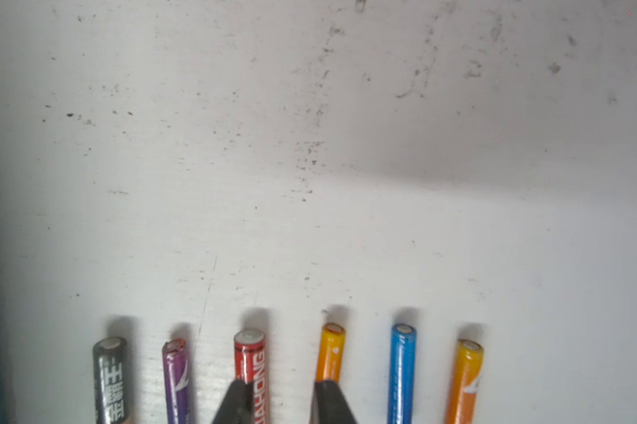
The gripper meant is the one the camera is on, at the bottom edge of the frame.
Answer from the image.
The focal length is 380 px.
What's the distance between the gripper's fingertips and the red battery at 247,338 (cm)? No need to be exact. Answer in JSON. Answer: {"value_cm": 6}
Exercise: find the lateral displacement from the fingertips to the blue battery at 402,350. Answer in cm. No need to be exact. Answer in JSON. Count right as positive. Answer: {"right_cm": 5}
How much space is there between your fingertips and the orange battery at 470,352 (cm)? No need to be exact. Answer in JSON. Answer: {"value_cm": 10}
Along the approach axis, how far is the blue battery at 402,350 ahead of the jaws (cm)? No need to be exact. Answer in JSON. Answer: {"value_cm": 5}
